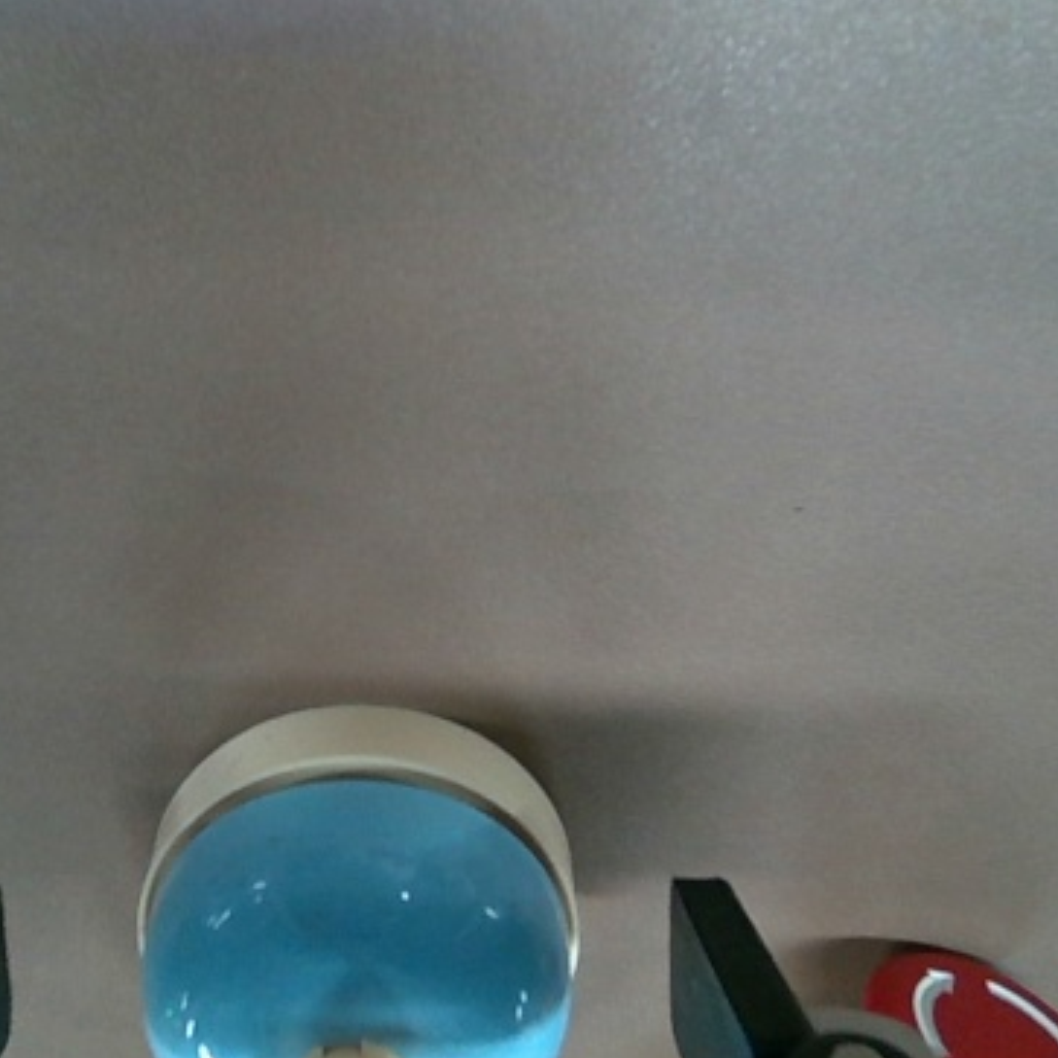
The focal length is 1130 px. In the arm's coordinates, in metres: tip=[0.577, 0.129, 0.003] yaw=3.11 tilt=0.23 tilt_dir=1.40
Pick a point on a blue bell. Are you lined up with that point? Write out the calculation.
Blue bell: pixel (365, 951)
Spot straight below the gripper: (337, 901)
Error right in the image ≈ 0.007 m
Error up in the image ≈ 0.014 m, after correcting for the viewing angle (in raw pixels, the point is below the landing spot)
Image right, in the arm's axes = (cos(yaw), sin(yaw)) = (cos(3.11), sin(3.11)) = (-1.000, 0.032)
Image up, in the arm's axes = (-sin(yaw), cos(yaw)) = (-0.032, -1.000)
Move = error right × image right + error up × image up = 0.007 × (-1.000, 0.032) + 0.014 × (-0.032, -1.000) = (-0.007, -0.014) m
New position = tip + move = (0.577, 0.129) + (-0.007, -0.014) = (0.570, 0.115) m
Distance to move = √((-0.007)² + (-0.014)²) = 0.016 m
Lined up (within 0.02 m)? 0.016 < 0.02, so yes
